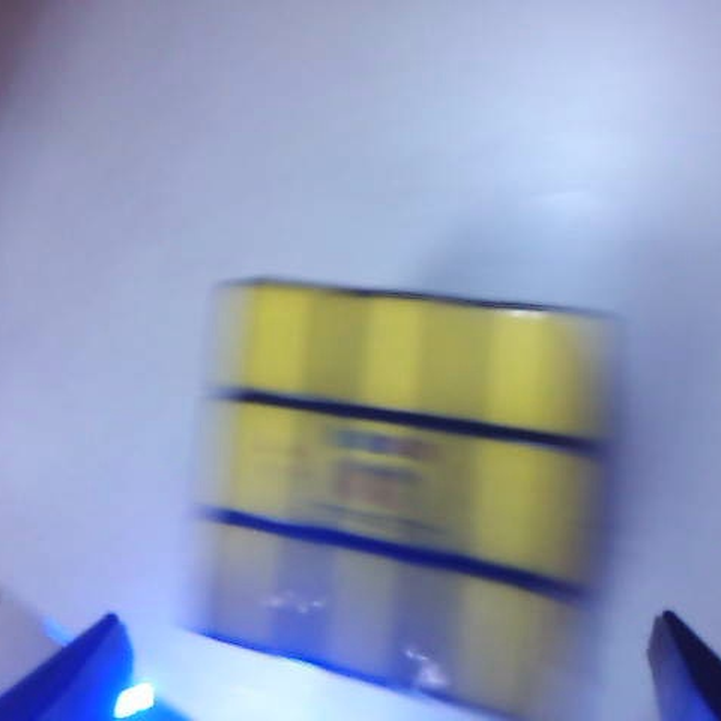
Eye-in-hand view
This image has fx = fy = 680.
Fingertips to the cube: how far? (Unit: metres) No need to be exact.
0.02 m.
